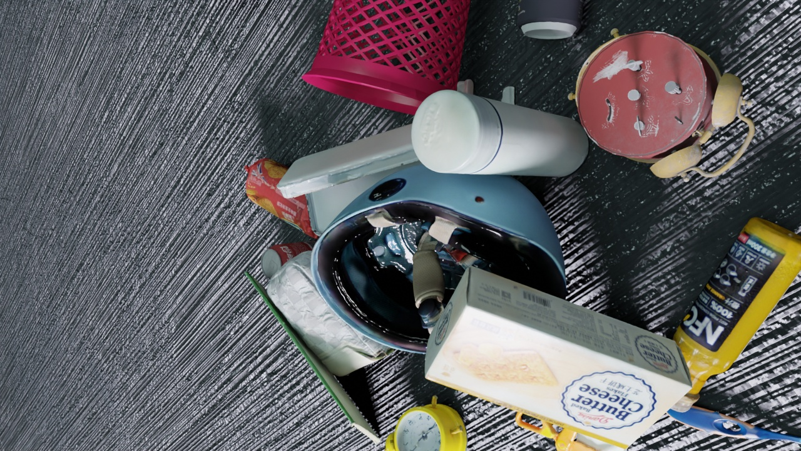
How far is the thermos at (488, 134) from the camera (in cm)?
53.5
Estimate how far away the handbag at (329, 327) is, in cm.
75.7
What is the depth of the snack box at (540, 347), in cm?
52.0
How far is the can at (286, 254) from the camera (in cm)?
83.1
